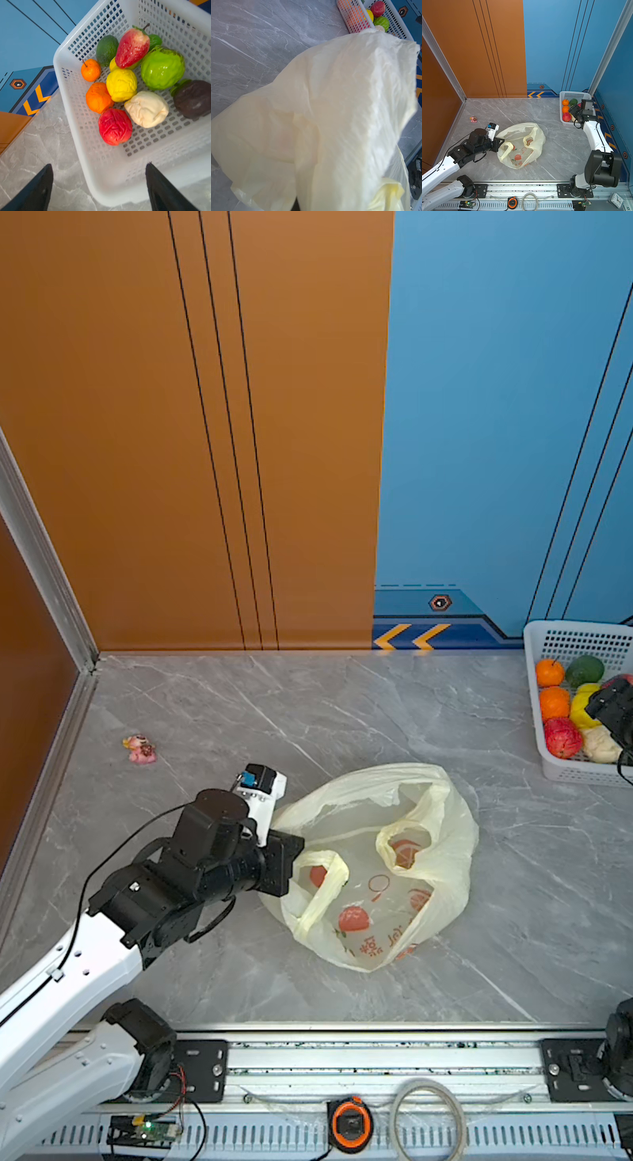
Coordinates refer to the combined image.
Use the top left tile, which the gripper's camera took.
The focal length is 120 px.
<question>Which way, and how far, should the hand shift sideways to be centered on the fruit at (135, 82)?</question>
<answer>right: 7.9 cm</answer>
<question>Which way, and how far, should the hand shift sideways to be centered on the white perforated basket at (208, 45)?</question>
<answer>right: 15.5 cm</answer>
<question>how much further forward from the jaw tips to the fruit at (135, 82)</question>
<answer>17.9 cm</answer>
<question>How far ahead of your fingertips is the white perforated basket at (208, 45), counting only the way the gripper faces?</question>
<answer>11.8 cm</answer>
